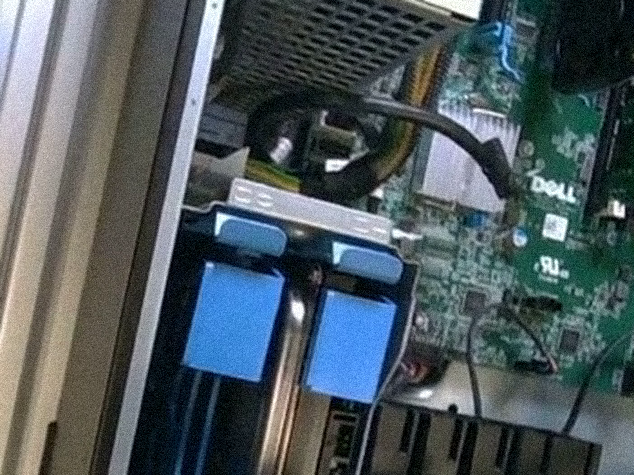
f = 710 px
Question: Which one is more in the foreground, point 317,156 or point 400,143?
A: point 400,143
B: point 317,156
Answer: A

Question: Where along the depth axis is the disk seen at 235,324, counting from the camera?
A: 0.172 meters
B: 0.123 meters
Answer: A

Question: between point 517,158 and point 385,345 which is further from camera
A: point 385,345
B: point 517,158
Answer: B

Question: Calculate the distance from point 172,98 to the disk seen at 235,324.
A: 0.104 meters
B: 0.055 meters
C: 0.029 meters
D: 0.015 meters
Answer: B

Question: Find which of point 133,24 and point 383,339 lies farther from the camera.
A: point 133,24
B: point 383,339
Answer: A

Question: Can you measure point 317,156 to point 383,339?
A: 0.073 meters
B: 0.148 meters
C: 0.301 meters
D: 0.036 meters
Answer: B

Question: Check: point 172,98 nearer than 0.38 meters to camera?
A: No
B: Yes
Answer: B

